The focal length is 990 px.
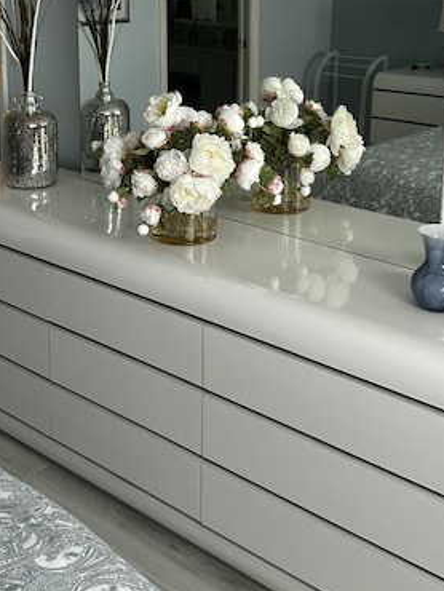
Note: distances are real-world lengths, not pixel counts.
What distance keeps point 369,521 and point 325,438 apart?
0.19 meters

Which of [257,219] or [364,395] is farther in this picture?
[257,219]

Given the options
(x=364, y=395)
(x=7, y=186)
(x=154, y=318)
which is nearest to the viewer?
(x=364, y=395)

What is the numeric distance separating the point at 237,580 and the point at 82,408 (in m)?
0.63

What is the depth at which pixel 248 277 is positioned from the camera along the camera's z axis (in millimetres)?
2342

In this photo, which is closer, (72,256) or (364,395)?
(364,395)

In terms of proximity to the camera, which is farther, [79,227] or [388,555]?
[79,227]

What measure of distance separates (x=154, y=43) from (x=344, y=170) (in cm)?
77

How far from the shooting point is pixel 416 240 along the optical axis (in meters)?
2.51

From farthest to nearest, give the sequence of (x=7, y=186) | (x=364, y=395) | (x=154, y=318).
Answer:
(x=7, y=186) → (x=154, y=318) → (x=364, y=395)

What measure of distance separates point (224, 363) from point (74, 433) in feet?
2.29

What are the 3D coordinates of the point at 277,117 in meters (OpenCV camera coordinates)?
(0.15, -0.47, 2.61)

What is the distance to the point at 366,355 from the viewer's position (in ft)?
6.72

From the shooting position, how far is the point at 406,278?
2351 mm

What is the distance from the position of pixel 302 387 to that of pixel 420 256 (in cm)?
51

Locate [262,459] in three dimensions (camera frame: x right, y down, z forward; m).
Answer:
(0.09, 0.36, 2.32)

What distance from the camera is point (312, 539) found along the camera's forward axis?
2.28m

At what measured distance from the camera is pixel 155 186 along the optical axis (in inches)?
99.2

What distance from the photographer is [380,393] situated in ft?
6.71

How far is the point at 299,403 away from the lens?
2200 mm

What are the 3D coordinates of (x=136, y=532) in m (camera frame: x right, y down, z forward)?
(-0.22, 0.60, 2.68)

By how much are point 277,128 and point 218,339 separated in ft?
2.11

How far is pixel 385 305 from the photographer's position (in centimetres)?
218
